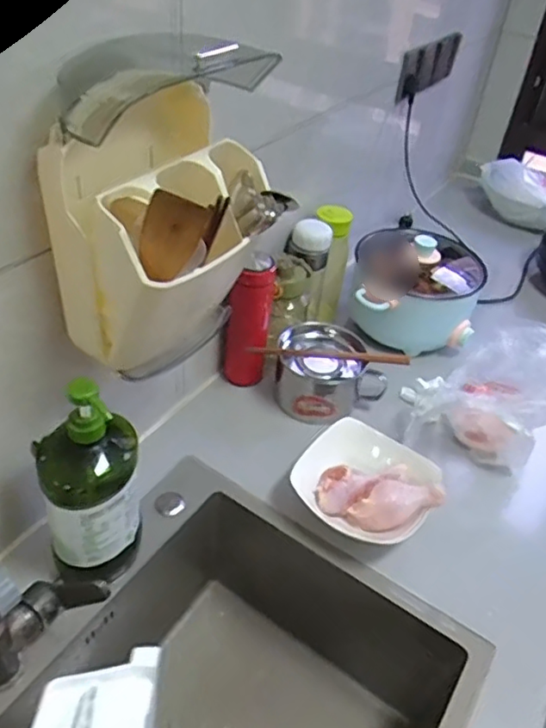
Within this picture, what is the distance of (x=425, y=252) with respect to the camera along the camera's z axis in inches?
43.47

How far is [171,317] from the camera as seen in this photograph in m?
0.642

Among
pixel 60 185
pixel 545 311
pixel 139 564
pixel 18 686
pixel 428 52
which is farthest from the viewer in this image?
pixel 545 311

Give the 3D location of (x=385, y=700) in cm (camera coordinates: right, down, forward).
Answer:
(15.1, 45.2, 85.2)

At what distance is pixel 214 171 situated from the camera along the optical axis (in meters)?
0.597

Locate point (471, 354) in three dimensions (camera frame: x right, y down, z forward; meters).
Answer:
(0.329, -0.017, 1.028)

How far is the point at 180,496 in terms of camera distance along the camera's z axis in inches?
32.76

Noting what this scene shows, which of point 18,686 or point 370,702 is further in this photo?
point 370,702

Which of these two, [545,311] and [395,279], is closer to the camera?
[395,279]

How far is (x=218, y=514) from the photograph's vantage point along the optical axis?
86.3cm

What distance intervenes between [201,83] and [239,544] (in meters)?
0.602

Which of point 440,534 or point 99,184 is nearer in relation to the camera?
point 99,184

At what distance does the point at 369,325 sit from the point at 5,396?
0.652 m

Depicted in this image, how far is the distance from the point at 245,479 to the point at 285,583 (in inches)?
5.96

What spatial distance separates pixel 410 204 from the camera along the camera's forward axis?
4.605ft

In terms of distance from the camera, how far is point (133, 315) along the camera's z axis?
0.599m

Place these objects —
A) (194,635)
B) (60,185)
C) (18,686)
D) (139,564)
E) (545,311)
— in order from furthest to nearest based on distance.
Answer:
(545,311), (194,635), (139,564), (18,686), (60,185)

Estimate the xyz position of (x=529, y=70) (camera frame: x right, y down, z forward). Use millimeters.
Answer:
(690, -790, 1643)

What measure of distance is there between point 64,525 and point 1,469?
0.310 ft

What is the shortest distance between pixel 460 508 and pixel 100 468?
20.13 inches

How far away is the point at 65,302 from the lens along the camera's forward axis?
24.90 inches

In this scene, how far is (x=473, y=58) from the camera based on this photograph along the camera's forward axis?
5.276 ft

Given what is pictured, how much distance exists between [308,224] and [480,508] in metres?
0.513
